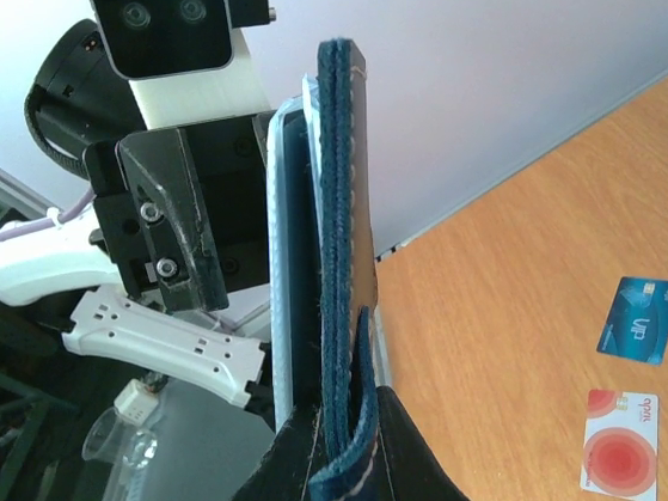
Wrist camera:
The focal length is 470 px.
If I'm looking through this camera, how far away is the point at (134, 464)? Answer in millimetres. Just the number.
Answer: 826
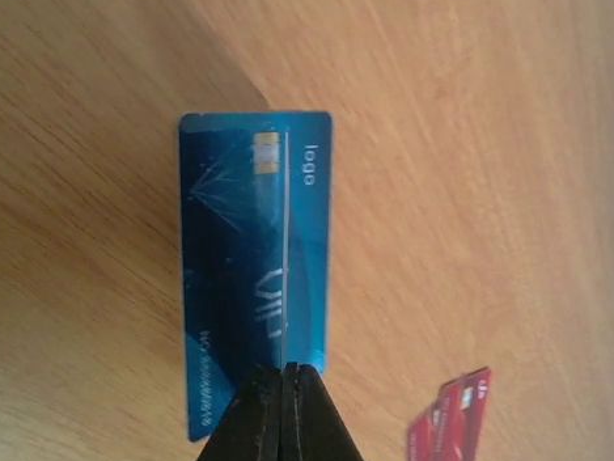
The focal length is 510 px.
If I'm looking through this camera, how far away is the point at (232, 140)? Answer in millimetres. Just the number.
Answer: 118
